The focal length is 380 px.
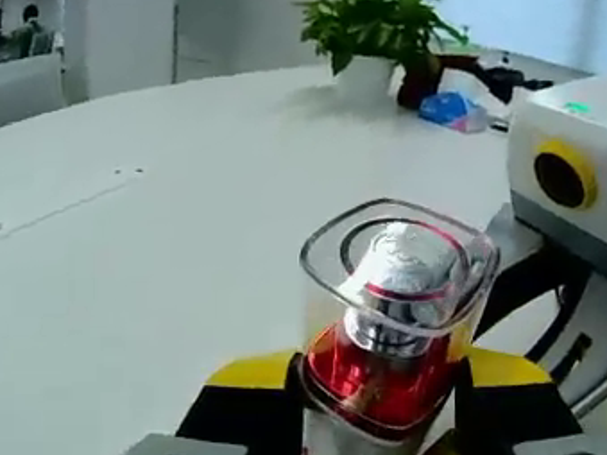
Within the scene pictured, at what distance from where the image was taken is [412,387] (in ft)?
0.271

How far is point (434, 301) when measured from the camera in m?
0.077

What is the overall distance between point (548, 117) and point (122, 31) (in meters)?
2.775

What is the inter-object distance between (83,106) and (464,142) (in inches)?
36.70

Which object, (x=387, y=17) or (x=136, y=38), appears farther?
(x=136, y=38)

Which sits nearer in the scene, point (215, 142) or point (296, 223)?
point (296, 223)

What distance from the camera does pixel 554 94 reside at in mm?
106

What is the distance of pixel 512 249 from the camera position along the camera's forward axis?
147 mm

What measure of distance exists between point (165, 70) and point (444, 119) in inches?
100.55

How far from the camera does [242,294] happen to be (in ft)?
1.007

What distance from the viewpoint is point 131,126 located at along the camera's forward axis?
0.684m

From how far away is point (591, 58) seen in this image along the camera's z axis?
1357mm

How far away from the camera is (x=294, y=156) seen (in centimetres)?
57.7

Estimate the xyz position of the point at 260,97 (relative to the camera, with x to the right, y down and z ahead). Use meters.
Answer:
(-0.117, -0.327, 0.925)

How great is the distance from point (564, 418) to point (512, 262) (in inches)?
3.77

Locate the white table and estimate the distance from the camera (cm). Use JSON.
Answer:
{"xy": [97, 271], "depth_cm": 31.7}

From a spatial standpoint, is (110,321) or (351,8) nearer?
(110,321)

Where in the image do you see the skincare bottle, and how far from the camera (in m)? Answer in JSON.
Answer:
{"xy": [387, 351], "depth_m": 0.079}

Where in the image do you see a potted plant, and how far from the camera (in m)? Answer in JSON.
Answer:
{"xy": [375, 29], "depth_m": 0.716}

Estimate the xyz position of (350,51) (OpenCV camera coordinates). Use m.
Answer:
(0.094, -0.387, 0.766)
